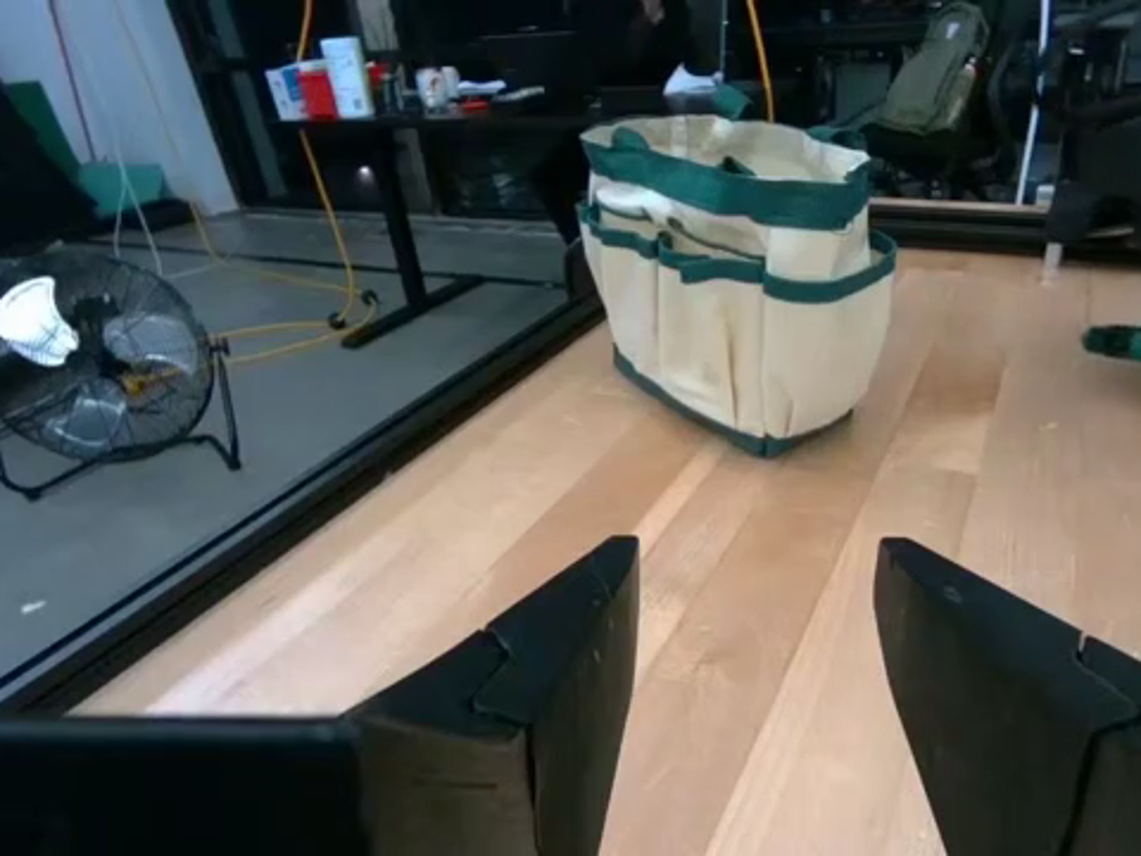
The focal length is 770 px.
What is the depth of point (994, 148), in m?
2.517
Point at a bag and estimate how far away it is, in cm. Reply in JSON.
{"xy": [742, 269], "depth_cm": 35.6}
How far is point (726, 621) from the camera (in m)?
0.293
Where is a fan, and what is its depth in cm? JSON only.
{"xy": [98, 369], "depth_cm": 185.2}
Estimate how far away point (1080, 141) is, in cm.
42.1
